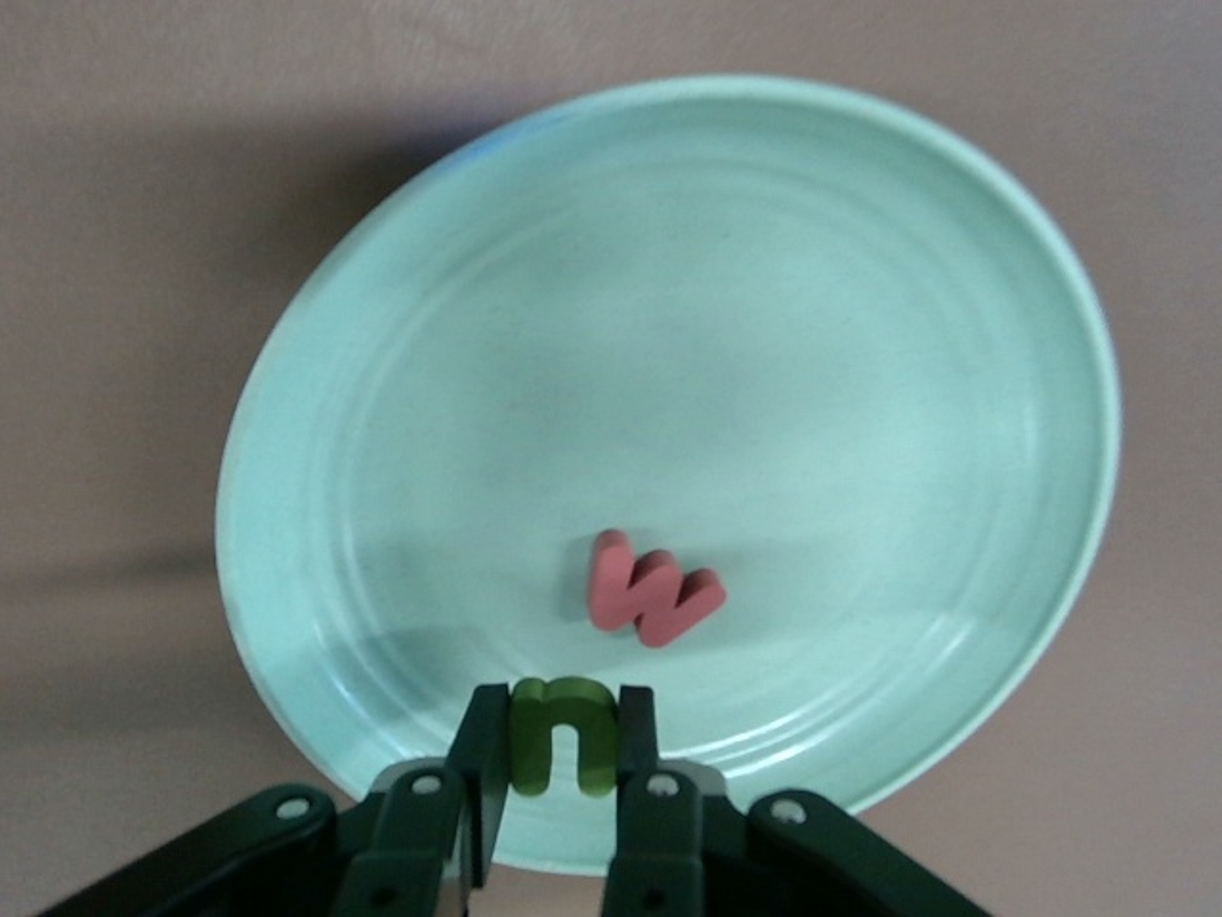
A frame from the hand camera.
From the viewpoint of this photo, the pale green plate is 0.150 m away.
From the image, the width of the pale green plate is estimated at 0.188 m.
